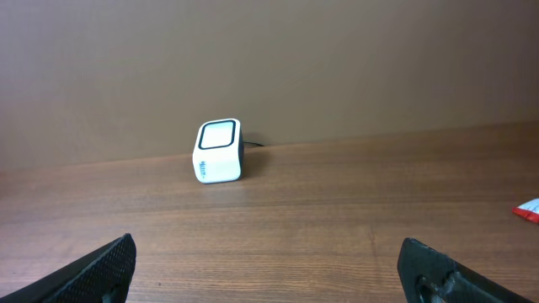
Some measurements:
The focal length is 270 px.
Input: From the tips of the fingers, how far is it to the red packet at column 528, row 209? Give it in metres. Return JSON.
Output: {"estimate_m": 0.388}
Input: Find the left/right offset of the scanner at column 218, row 151 relative to the tips of the gripper. Give it in metres. Return JSON. Use signs: + is right.
Output: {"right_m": -0.093}
Input: i need the depth for the scanner at column 218, row 151
Give it in metres. Return JSON.
Output: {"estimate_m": 0.508}
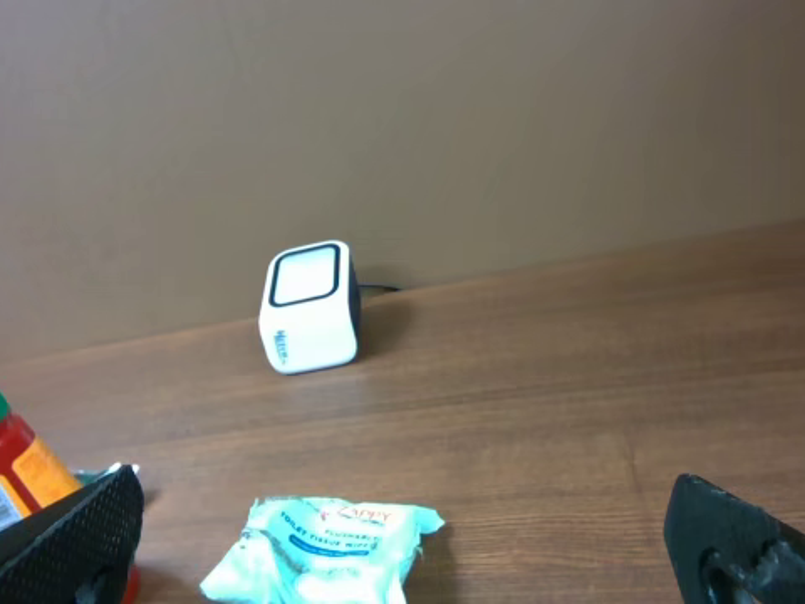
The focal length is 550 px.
Input: From the tips of the fingers, how far is it to the scanner at column 311, row 307? Give it in metres. Return JSON.
Output: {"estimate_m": 0.424}
Input: Find the left/right offset of the tissue pack at column 326, row 551 relative to the tips of the gripper. Give it in metres. Return JSON. Positive means right.
Output: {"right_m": -0.043}
Input: i need the depth for the tissue pack at column 326, row 551
Give it in metres. Return JSON.
Output: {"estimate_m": 0.291}
